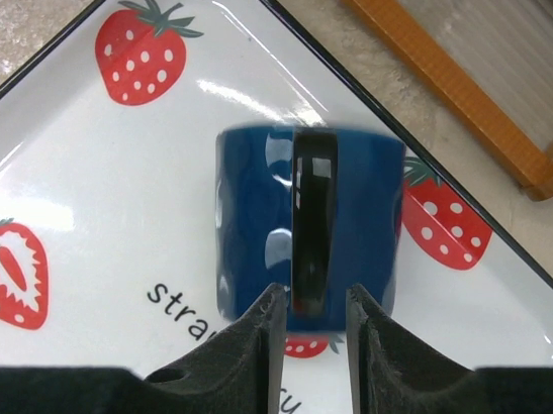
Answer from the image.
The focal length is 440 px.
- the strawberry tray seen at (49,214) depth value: 23.2 cm
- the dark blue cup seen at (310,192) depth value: 17.5 cm
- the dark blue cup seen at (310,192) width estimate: 8.8 cm
